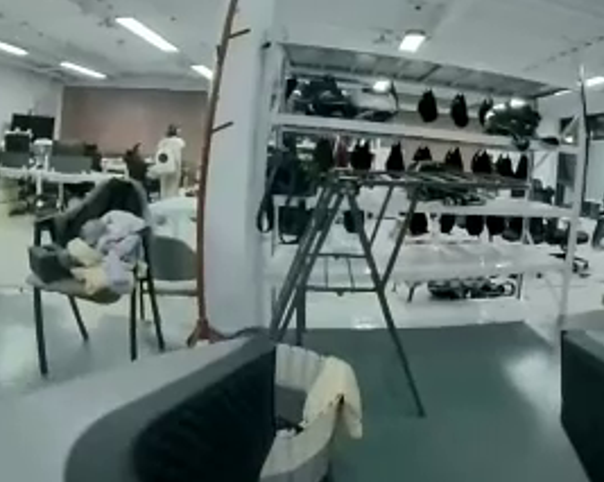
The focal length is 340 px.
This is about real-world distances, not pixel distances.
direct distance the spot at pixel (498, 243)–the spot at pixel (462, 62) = 150 centimeters
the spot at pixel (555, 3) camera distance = 205 centimeters
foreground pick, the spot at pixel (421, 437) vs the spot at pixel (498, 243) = the spot at pixel (421, 437)
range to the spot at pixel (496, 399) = 123 centimeters
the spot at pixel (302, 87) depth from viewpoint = 187 centimeters
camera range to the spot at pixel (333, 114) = 181 centimeters
